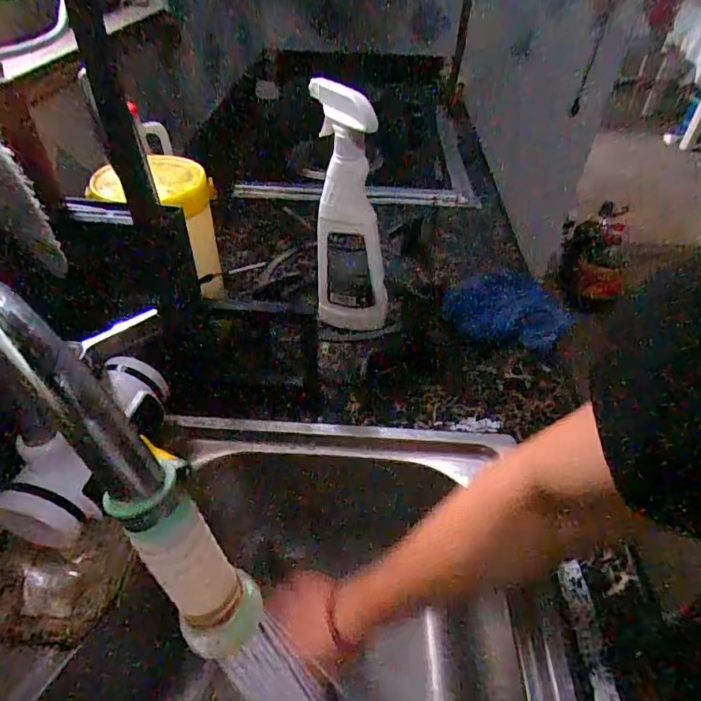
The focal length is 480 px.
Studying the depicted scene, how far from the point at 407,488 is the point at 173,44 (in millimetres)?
492

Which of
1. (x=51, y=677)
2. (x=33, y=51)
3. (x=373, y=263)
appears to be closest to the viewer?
(x=51, y=677)

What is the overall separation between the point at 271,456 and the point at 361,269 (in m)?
0.23

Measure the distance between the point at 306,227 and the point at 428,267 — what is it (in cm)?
21.2

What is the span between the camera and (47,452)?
1.289ft

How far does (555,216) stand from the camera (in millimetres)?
469

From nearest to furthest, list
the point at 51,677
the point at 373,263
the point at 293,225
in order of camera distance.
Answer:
the point at 51,677 < the point at 373,263 < the point at 293,225

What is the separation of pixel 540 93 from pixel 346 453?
0.35 m

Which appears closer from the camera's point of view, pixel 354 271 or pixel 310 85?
pixel 310 85

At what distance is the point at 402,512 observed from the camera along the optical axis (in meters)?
0.48

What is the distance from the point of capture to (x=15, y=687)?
339 mm

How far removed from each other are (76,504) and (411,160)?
1.427 ft

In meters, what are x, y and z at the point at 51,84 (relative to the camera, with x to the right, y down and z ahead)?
(-0.269, -0.240, 0.433)

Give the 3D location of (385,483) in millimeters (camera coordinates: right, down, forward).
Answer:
(36, 135, 489)

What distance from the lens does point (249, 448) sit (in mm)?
490

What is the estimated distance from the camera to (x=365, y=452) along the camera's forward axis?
492 millimetres

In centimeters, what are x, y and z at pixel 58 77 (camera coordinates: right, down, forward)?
(-25.8, -24.2, 42.4)

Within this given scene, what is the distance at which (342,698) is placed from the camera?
399 millimetres

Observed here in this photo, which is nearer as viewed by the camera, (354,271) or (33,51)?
(33,51)

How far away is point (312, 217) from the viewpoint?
658 millimetres

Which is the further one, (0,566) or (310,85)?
(310,85)

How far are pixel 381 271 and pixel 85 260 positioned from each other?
302 millimetres

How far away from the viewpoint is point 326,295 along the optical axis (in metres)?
0.59
